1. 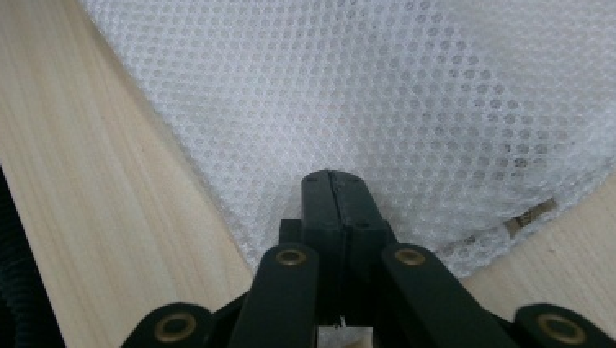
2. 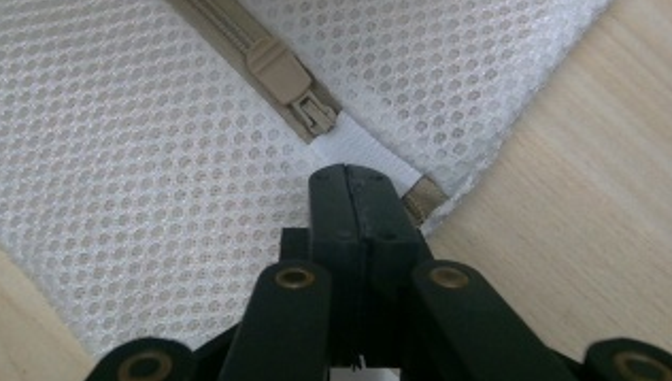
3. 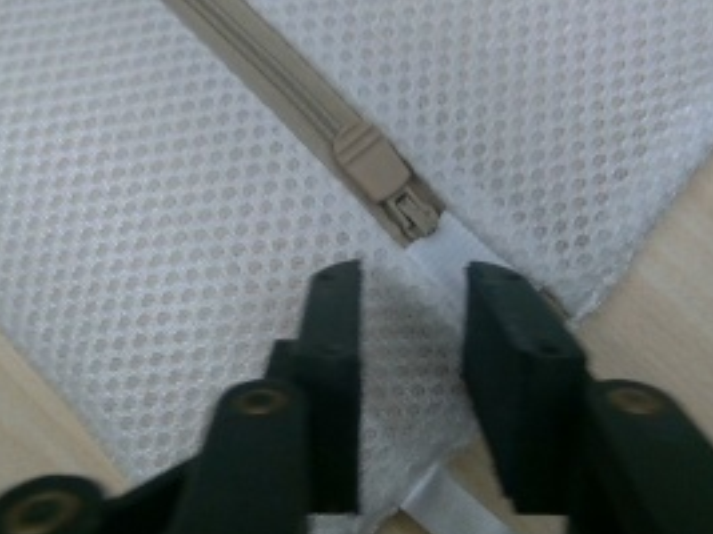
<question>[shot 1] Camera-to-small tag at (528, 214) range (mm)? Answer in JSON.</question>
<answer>{"value_mm": 94}</answer>
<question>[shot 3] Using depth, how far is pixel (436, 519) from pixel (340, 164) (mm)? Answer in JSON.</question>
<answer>{"value_mm": 76}</answer>
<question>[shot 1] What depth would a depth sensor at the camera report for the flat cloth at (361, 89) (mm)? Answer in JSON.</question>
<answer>{"value_mm": 103}</answer>
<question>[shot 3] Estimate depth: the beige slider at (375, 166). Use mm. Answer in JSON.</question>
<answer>{"value_mm": 123}</answer>
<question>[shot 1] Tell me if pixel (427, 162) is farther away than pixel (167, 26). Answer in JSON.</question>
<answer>{"value": false}</answer>
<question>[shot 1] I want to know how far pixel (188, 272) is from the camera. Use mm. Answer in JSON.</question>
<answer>{"value_mm": 119}</answer>
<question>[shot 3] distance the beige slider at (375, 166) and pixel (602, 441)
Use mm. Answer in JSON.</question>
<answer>{"value_mm": 76}</answer>
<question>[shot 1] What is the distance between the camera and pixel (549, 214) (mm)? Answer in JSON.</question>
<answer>{"value_mm": 104}</answer>
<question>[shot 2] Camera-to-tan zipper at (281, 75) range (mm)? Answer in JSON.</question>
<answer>{"value_mm": 116}</answer>
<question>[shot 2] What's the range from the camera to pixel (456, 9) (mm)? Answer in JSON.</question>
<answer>{"value_mm": 120}</answer>
